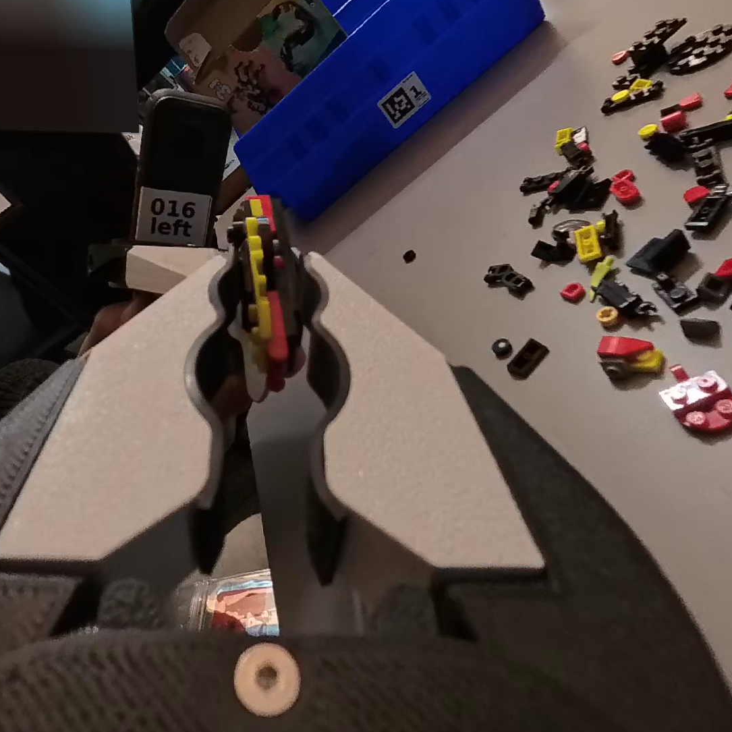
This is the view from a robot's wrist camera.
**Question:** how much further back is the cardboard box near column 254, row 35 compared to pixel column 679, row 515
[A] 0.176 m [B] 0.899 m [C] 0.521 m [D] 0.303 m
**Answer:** [D] 0.303 m

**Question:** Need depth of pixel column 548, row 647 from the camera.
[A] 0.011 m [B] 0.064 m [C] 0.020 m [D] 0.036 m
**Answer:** [B] 0.064 m

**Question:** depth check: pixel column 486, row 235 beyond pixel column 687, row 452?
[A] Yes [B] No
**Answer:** [A] Yes

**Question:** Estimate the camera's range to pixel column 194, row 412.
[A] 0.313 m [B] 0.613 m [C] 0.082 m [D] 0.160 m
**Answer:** [C] 0.082 m

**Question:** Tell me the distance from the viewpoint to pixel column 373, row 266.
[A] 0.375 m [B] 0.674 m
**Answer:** [A] 0.375 m

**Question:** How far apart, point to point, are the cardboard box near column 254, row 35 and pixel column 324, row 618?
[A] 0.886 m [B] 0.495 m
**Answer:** [B] 0.495 m

